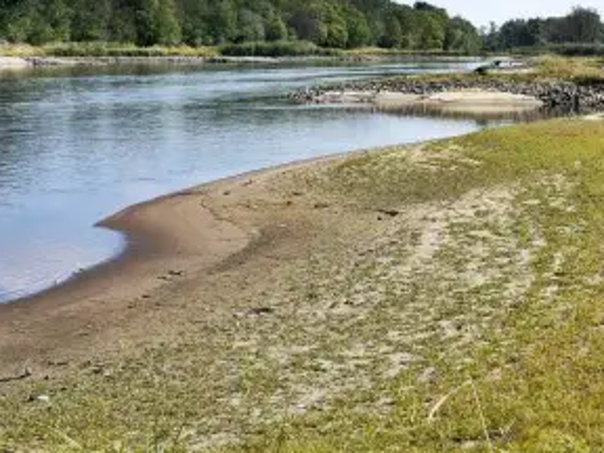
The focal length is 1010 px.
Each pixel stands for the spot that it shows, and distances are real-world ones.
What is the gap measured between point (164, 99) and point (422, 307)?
48237 millimetres

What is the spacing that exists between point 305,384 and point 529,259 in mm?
5294

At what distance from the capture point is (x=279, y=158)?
32909 millimetres

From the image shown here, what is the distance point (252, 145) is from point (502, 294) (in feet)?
82.0

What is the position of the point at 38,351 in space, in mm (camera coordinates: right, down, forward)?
(-3053, 1455, 12256)

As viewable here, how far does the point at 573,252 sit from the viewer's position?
1371cm

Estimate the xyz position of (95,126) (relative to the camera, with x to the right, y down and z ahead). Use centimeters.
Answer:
(-849, -414, 4289)

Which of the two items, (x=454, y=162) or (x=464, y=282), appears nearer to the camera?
(x=464, y=282)

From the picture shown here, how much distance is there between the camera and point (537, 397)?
27.7ft

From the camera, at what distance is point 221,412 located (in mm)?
8881

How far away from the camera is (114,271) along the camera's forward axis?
17.0 meters

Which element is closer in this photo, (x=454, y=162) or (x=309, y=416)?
(x=309, y=416)

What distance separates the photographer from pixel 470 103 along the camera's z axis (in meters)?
54.2

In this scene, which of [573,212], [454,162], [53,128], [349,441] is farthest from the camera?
[53,128]

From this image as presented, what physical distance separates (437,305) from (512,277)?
4.66ft

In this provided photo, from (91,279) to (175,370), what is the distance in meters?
6.40

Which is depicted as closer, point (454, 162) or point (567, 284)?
point (567, 284)

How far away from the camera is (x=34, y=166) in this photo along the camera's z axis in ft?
100

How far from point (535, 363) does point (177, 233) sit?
11666mm

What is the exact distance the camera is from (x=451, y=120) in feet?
153

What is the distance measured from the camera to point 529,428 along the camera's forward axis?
768 centimetres

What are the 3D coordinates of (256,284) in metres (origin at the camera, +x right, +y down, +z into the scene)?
(-0.63, 0.82, 14.49)

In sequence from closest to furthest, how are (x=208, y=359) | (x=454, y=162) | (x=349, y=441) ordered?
(x=349, y=441) → (x=208, y=359) → (x=454, y=162)
